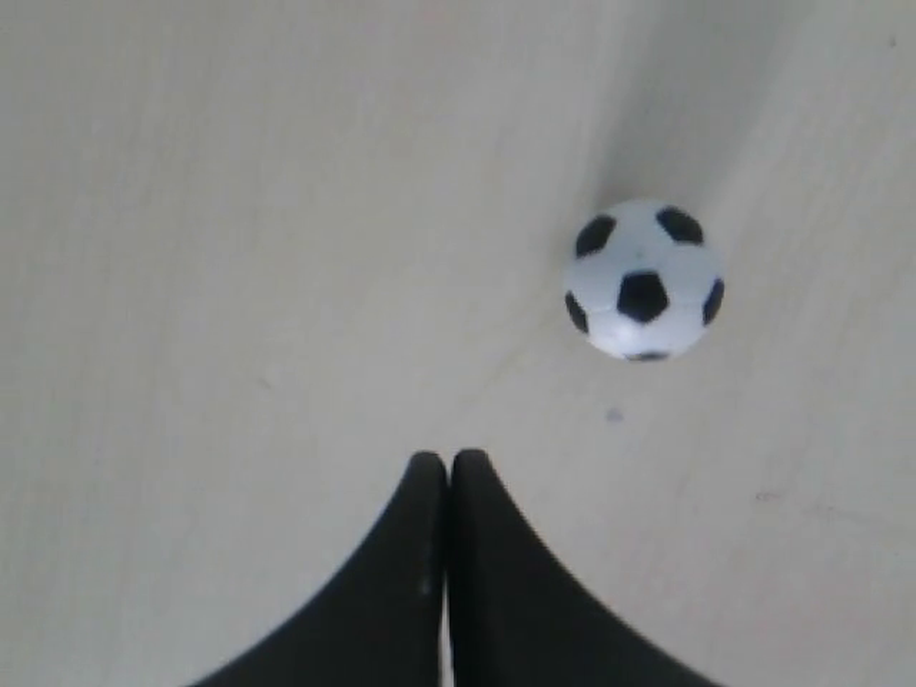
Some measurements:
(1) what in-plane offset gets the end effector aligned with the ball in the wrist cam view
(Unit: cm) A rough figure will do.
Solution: 4 to the right / 3 up
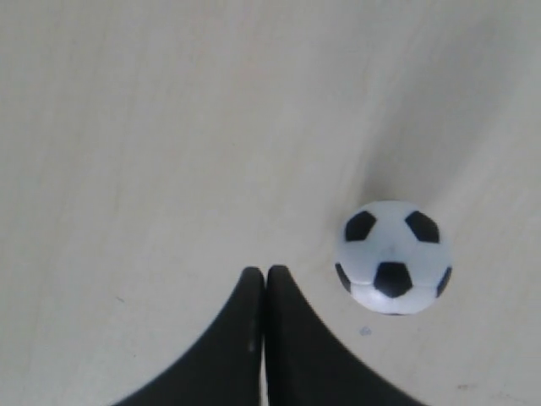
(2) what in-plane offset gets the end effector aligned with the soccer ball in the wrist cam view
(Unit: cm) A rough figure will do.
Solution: 3 to the right / 1 up
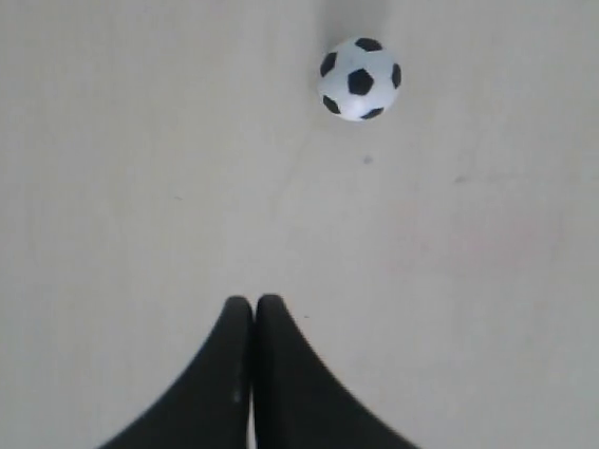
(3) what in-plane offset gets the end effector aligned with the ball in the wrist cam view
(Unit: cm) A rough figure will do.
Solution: 4 to the right / 4 up
